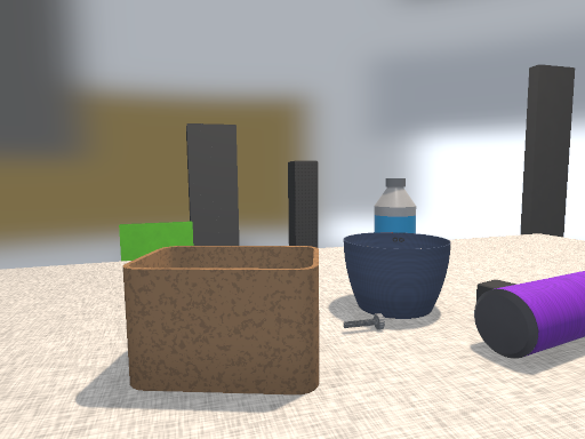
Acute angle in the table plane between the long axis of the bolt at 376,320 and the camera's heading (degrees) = 77
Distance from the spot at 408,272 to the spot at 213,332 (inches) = 8
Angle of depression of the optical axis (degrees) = 6
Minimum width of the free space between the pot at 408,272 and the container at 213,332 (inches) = 3
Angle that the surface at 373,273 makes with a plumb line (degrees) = 10
